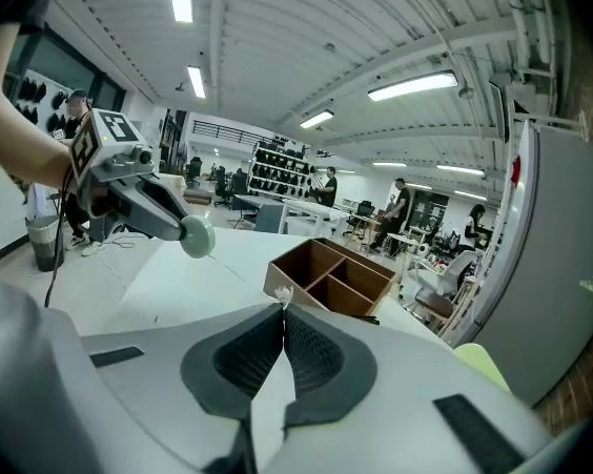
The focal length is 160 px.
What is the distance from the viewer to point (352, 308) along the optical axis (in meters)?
0.251

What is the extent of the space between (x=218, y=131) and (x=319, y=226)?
4.885 meters

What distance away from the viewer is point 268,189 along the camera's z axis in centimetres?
468.3

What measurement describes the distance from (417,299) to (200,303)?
1.460 m

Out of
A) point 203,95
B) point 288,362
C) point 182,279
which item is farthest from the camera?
point 203,95

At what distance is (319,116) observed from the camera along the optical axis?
2733mm

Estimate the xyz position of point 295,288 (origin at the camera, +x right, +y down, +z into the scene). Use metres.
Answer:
(0.000, 0.086, 0.262)

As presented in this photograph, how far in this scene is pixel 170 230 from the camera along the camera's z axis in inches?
5.71

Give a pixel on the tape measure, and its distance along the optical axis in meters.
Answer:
(198, 238), 0.163 meters

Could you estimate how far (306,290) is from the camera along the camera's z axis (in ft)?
0.831

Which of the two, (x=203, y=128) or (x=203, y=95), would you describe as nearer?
(x=203, y=95)

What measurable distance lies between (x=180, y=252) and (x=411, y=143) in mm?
4747

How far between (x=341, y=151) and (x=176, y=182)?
15.560 feet

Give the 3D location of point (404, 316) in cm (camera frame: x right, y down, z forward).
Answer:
(27.4, 20.4, 34.7)

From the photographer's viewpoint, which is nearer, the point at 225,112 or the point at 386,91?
the point at 386,91

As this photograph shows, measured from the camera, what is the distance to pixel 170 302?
0.220 meters

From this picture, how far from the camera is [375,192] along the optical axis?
4.919 m

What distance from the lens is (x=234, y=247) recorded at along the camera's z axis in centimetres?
49.1
